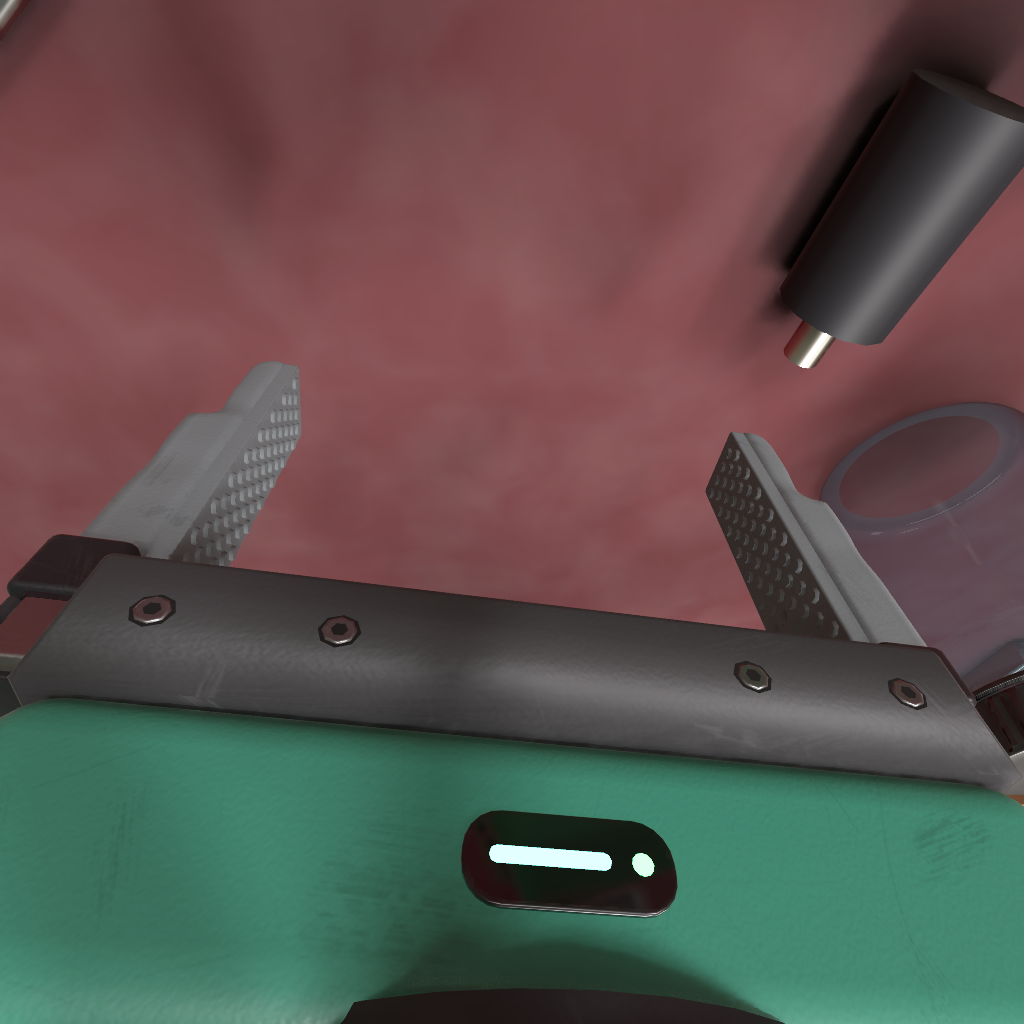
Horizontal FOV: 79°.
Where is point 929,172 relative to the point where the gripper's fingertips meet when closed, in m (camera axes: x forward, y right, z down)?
(-0.012, 0.101, -0.062)

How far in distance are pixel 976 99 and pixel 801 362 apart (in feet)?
0.252

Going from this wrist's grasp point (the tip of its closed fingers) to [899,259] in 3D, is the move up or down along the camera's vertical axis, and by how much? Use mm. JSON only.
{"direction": "up", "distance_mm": 47}

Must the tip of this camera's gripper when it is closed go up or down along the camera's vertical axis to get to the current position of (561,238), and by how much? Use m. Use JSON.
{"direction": "up", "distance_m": 0.064}

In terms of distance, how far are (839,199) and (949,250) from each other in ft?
0.105

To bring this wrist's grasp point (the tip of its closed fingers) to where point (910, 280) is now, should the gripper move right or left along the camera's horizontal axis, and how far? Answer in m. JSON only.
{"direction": "right", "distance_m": 0.109}

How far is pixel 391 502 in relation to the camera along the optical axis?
0.283 m

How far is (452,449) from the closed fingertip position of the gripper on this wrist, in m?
0.099

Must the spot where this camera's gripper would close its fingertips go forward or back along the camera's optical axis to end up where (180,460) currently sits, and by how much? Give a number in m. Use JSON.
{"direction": "back", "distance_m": 0.051}

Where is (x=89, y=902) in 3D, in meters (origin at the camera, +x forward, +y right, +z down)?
(0.046, -0.032, 0.029)

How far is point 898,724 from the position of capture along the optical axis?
0.074 m

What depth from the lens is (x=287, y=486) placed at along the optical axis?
271 millimetres

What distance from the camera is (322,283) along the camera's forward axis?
0.200m

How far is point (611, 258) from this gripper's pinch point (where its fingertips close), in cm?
7.6

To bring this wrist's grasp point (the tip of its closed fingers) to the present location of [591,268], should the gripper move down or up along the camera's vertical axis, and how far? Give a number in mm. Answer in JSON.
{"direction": "up", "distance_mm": 58}

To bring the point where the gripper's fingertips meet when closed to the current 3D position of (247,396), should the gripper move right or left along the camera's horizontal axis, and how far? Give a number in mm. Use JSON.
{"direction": "left", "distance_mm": 59}

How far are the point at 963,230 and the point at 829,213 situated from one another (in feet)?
0.110

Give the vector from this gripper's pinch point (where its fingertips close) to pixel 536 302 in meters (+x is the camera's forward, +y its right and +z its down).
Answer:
(0.046, 0.007, -0.050)

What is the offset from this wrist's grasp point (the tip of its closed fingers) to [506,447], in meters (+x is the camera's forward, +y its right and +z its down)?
(0.097, -0.003, -0.006)

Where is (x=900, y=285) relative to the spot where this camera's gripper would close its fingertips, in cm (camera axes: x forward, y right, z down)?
(0.8, 10.7, -4.2)
